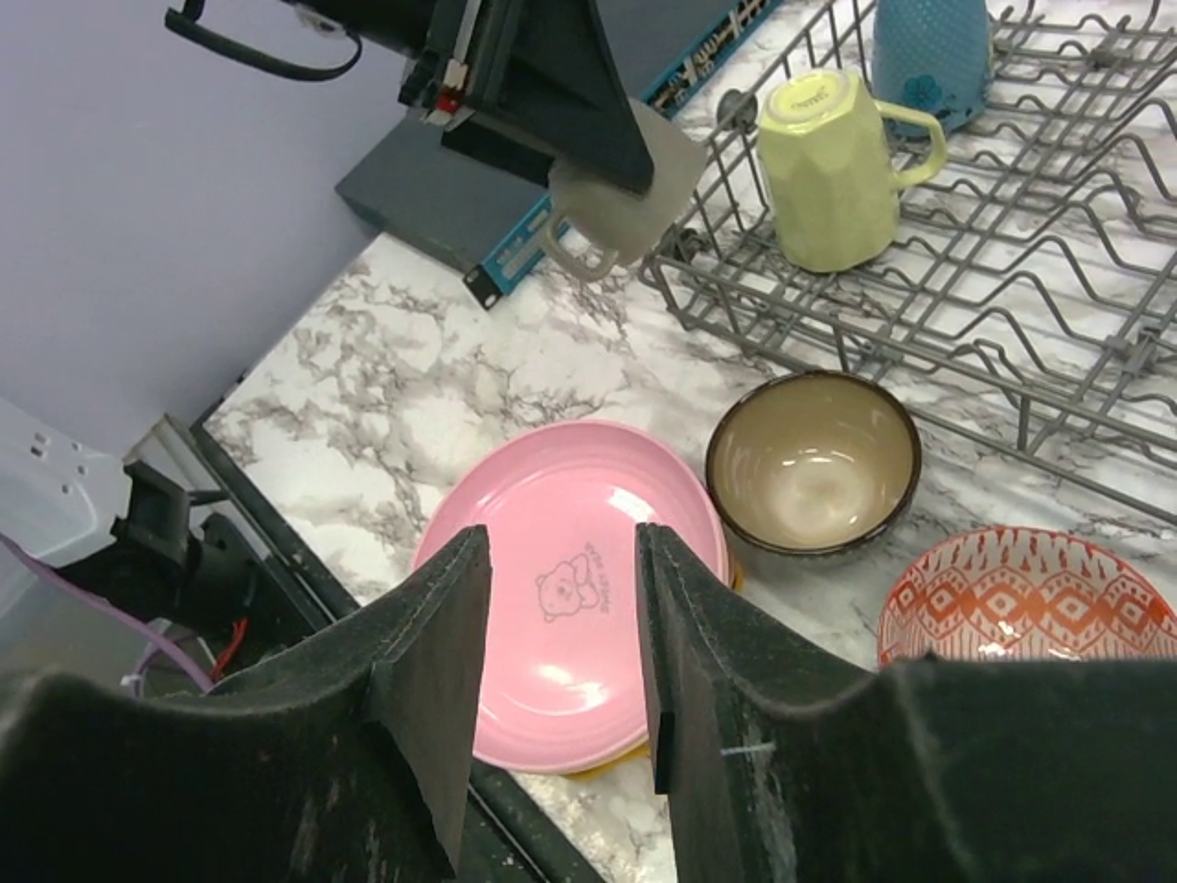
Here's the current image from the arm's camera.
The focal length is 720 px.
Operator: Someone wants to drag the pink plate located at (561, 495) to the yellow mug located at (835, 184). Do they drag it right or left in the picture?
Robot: right
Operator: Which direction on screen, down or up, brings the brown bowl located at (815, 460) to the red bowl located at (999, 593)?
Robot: down
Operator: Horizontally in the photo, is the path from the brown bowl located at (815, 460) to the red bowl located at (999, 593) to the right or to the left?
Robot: right
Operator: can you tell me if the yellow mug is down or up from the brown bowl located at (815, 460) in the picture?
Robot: up
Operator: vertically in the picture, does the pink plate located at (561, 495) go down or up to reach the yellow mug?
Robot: up
